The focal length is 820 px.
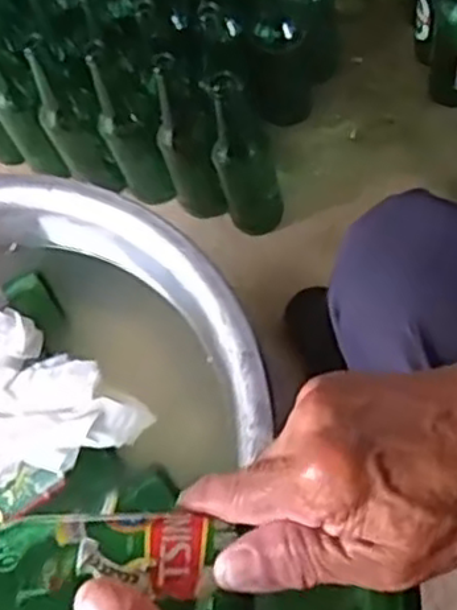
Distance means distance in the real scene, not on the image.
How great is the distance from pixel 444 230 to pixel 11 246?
442mm

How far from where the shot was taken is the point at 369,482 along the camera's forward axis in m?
0.28

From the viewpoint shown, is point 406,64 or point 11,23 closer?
point 11,23

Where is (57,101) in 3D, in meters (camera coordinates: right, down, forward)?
(-0.195, -0.233, 0.932)

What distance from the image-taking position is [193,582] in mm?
313

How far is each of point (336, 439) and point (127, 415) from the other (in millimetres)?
386

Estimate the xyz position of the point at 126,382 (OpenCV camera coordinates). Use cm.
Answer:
(-8.8, 6.5, 74.5)

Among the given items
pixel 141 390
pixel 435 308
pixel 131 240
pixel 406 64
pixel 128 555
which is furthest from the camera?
pixel 406 64

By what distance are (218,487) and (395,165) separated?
767mm

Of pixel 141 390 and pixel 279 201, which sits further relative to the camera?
pixel 279 201

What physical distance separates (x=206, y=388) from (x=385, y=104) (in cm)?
53.7

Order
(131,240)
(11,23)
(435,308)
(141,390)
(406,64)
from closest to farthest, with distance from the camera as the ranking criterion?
(435,308), (131,240), (141,390), (11,23), (406,64)

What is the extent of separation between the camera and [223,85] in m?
0.80

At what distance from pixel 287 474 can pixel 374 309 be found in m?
0.18

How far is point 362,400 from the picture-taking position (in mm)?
304

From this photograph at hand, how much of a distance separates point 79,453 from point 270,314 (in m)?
0.37

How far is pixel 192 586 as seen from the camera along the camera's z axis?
0.31 meters

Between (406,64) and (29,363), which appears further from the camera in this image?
(406,64)

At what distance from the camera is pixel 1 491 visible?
0.65m

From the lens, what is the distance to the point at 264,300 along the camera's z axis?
3.215 ft

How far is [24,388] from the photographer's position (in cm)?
67.4

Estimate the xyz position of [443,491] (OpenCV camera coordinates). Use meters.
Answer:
(0.074, 0.064, 0.285)

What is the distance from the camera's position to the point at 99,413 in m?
0.66
